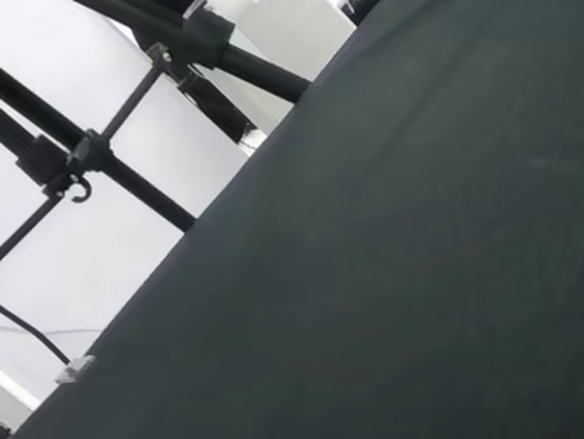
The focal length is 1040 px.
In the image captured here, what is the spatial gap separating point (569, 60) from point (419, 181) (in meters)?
0.07

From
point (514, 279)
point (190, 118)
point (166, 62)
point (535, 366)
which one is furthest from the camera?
point (190, 118)

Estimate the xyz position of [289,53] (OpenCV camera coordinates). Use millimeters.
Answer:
(-6, -449, 2868)

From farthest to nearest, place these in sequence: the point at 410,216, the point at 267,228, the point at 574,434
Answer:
the point at 267,228 → the point at 410,216 → the point at 574,434

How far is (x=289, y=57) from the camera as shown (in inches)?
112.91

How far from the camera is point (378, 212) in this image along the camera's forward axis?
1.233 ft

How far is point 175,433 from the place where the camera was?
1.208 ft

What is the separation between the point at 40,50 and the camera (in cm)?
258.5

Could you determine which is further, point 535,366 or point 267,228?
point 267,228

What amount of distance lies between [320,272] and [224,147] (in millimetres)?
2481

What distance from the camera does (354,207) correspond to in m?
0.41

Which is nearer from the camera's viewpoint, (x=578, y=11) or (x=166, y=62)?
(x=578, y=11)

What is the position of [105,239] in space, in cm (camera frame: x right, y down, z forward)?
(-41.7, 4.7, 235.6)

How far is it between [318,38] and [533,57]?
257.2 centimetres

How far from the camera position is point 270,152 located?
653 mm

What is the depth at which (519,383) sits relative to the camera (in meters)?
0.21

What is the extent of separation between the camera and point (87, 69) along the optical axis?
2637 millimetres

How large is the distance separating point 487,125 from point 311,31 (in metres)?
2.59

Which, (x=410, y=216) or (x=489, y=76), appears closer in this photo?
(x=410, y=216)

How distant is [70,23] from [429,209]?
244.2 cm

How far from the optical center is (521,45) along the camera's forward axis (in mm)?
393

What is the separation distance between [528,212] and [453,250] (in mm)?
29

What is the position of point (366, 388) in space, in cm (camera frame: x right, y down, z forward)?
(1.9, 4.4, 26.6)
